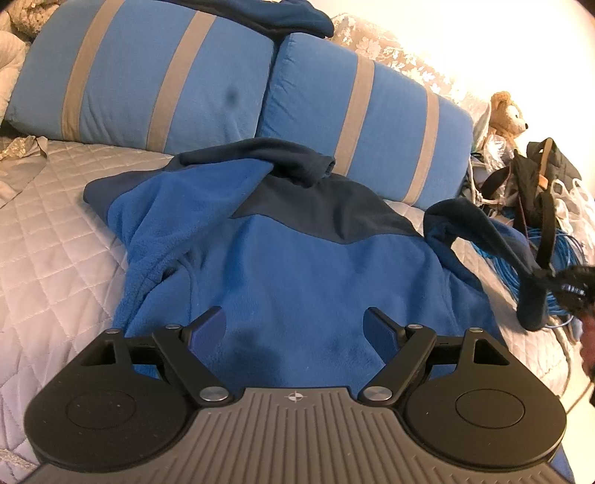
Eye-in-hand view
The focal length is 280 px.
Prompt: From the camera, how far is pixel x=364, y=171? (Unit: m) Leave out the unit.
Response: 0.567

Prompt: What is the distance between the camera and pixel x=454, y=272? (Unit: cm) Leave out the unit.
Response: 36.1

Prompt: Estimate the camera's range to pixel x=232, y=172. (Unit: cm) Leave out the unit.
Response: 37.3

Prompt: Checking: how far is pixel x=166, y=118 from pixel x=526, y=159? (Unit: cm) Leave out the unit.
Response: 97.5

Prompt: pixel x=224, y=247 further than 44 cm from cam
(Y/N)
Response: N

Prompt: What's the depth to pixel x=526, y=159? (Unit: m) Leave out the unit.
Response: 0.612

